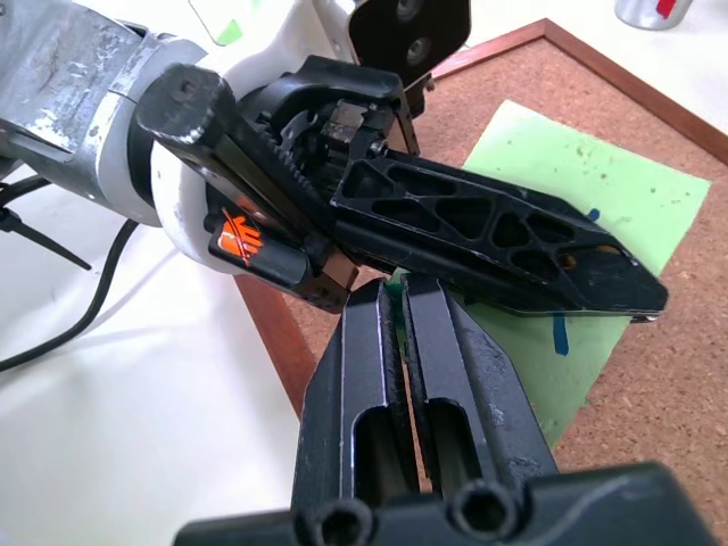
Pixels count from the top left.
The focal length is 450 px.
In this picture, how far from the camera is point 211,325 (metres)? 0.236 metres
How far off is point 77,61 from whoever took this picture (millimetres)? 114 millimetres
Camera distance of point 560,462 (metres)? 0.187 metres
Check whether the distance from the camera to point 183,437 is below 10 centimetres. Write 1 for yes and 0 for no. 0
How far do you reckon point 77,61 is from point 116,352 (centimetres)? 15.8 centimetres
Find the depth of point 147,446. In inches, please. 8.1 inches
